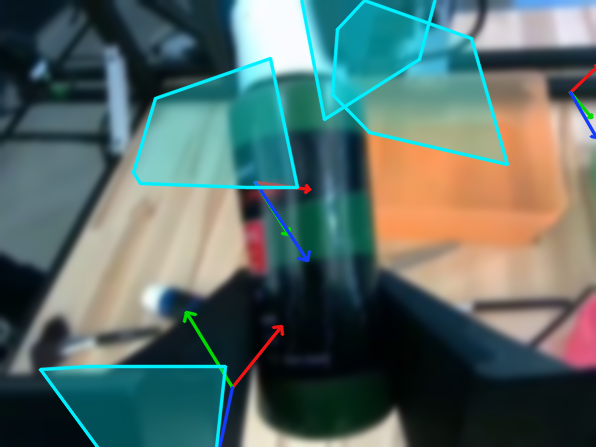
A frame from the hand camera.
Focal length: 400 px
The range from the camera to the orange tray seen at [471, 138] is 19.3 inches.
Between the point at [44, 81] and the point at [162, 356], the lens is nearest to the point at [162, 356].
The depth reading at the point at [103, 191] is 22.0 inches.
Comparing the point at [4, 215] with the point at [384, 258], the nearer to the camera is the point at [384, 258].
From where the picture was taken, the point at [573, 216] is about 16.4 inches away.
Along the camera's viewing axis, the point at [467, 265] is 16.1 inches out.
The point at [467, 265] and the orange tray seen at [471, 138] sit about 6.6 inches from each other.
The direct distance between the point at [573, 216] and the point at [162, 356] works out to 18.3 inches.
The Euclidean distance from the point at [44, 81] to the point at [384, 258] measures 26.3 inches.
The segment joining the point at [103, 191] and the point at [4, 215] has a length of 64.8 inches.
